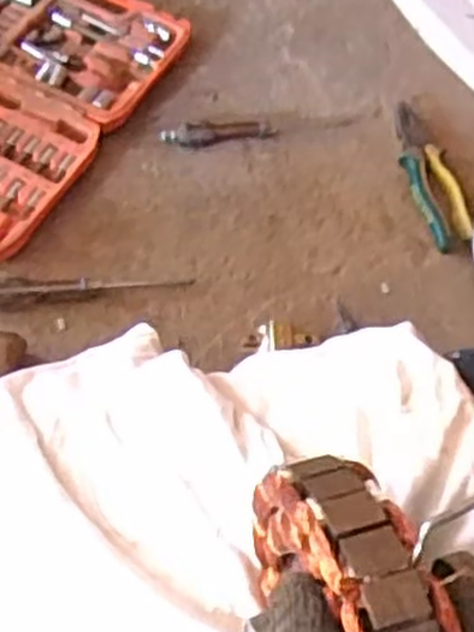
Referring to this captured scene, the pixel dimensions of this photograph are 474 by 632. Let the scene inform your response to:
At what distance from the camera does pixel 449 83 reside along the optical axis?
1.019 m

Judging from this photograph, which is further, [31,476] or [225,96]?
[225,96]

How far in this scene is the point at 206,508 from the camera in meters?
0.402

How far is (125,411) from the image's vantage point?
43.2 cm

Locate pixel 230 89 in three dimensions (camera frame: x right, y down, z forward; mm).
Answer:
(-8, -252, 955)

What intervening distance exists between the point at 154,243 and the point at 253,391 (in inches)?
17.33

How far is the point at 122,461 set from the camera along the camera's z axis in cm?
41.9

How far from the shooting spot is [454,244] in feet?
2.955

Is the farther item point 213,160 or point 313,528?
point 213,160

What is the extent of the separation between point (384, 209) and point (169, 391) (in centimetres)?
53.9

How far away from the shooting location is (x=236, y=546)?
15.66 inches

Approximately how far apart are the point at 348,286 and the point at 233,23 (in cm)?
36.3

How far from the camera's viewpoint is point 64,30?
3.087 feet

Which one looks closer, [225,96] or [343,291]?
[343,291]

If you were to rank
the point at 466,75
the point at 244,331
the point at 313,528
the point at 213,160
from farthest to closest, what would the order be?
1. the point at 466,75
2. the point at 213,160
3. the point at 244,331
4. the point at 313,528

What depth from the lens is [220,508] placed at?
1.316 feet

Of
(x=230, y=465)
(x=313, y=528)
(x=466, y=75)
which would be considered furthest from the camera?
(x=466, y=75)

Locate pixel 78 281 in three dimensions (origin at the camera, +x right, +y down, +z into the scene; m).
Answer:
(-0.149, -0.032, 0.806)

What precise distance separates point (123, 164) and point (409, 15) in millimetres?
426

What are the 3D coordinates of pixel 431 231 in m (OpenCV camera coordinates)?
(0.198, -0.088, 0.904)

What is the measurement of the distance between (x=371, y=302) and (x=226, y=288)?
0.140 meters

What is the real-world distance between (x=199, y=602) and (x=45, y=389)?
14.3cm

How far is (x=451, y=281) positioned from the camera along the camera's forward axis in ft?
2.887
